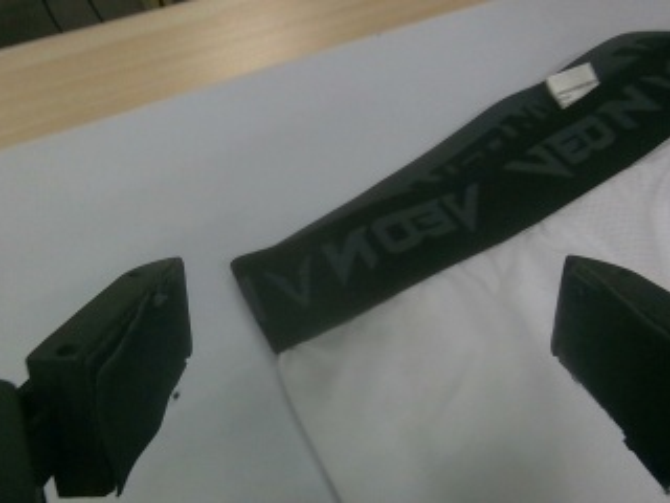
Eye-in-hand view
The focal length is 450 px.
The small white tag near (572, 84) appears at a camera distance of 20 cm.
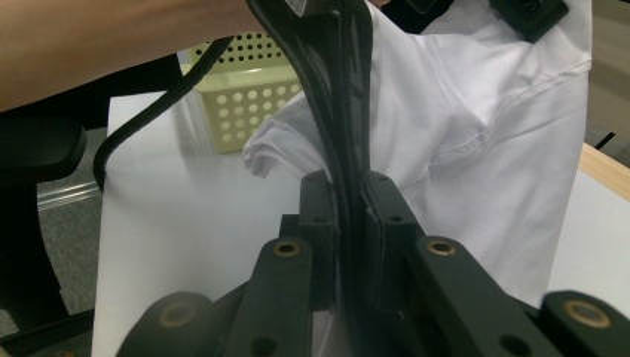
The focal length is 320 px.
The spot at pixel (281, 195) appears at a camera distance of 32 cm.
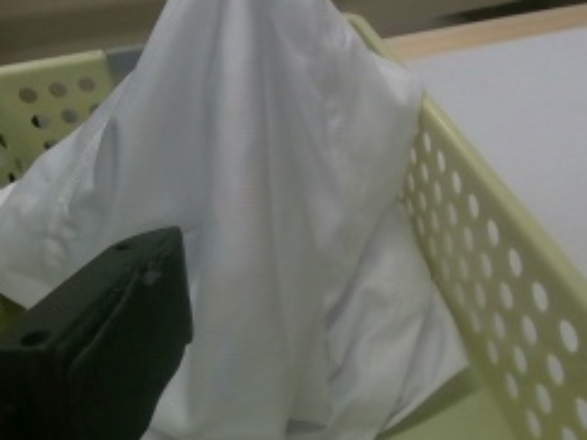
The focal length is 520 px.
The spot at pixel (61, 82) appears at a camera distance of 29 cm.
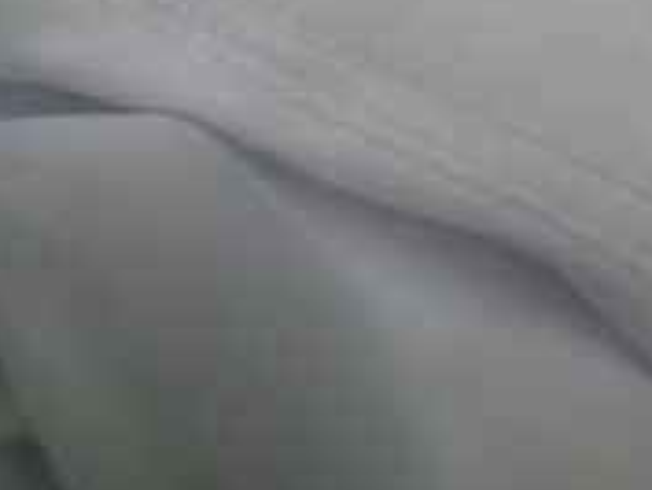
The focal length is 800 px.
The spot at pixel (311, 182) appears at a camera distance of 10 cm.
